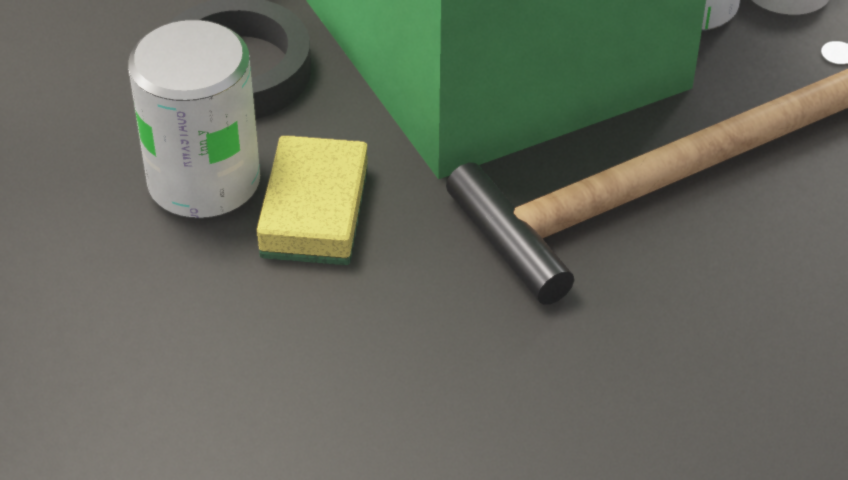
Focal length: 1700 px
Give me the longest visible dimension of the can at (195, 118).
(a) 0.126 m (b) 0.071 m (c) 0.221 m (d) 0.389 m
(a)
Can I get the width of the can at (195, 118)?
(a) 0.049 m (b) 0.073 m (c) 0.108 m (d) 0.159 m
(b)
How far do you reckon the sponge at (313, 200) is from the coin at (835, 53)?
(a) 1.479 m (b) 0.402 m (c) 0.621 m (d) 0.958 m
(b)
